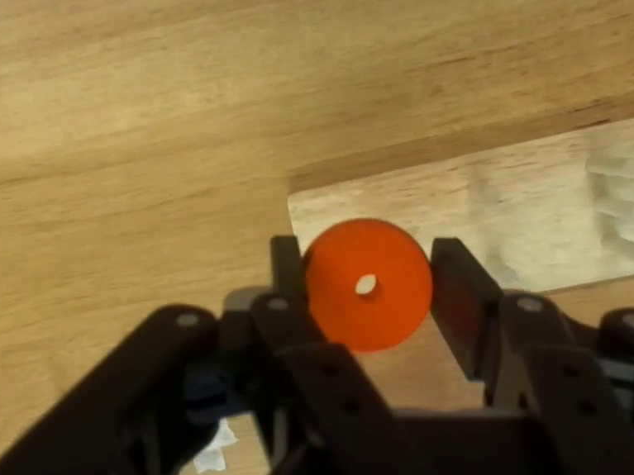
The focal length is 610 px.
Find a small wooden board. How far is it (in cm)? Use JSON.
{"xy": [537, 189], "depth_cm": 21.4}
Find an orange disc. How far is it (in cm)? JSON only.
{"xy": [368, 320], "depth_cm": 16.3}
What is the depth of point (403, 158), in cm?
22.9
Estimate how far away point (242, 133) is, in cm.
23.5
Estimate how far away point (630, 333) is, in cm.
11.5
